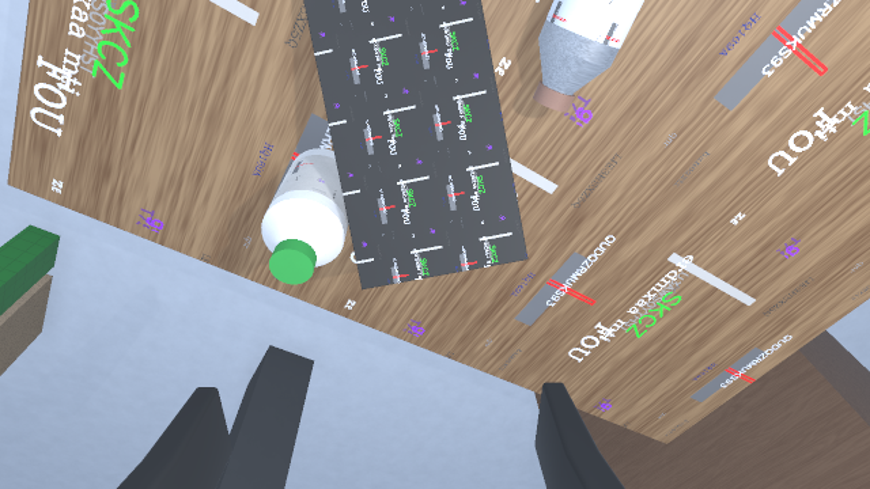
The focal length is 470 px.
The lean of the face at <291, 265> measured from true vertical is 90°.
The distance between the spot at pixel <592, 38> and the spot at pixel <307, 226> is 237 millimeters.
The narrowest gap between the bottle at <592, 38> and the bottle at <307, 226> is 168 millimeters.
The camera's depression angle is 56°.
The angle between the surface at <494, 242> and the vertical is 60°.
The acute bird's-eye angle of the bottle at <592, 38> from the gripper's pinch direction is 72°.
